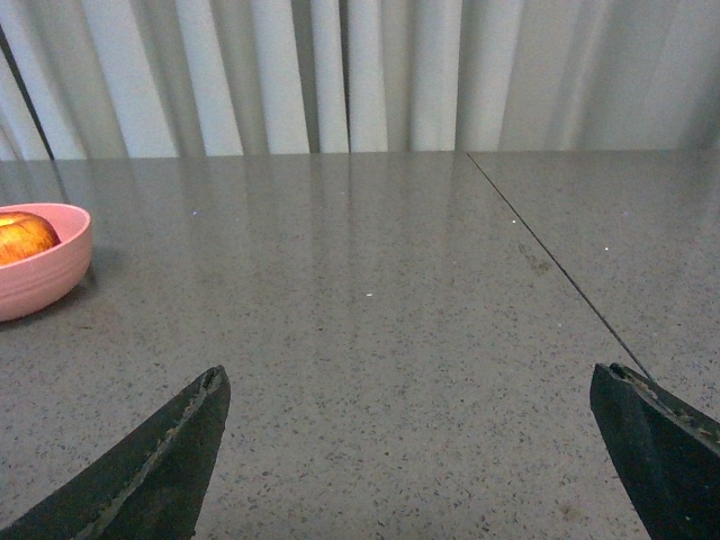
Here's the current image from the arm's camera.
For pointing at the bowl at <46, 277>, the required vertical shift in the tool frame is down.
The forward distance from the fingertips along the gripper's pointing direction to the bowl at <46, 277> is 19.1 cm.
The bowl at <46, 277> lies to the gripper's left.
